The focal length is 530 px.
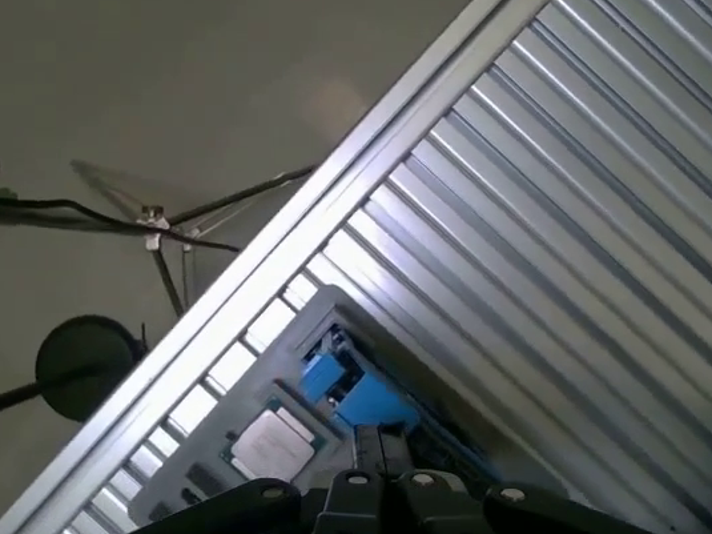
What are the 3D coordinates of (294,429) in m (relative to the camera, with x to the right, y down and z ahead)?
(-0.038, 0.101, 0.324)

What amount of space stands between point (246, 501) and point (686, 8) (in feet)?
1.343

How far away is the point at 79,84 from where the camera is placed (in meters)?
1.148

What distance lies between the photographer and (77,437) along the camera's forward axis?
1.108ft

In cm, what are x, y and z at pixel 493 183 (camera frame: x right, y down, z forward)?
(9.0, -5.5, 35.2)

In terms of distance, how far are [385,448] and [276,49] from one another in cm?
116.0

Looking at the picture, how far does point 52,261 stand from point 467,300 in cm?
107.9

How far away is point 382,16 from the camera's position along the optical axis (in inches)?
46.30

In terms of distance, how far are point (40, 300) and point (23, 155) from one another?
0.326 m

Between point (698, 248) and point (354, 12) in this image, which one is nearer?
point (698, 248)

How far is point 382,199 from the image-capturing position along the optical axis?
1.148 ft

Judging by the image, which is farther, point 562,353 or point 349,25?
point 349,25

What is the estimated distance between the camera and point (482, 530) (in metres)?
0.098

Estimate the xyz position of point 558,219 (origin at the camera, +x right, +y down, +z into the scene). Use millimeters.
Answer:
(132, -31, 351)

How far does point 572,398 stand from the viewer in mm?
347

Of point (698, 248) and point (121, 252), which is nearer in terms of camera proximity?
point (698, 248)

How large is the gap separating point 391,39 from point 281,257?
3.198ft

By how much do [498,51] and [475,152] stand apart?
0.069 m

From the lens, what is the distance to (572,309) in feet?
1.146

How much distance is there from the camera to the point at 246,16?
1.167 meters

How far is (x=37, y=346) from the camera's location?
112.4cm
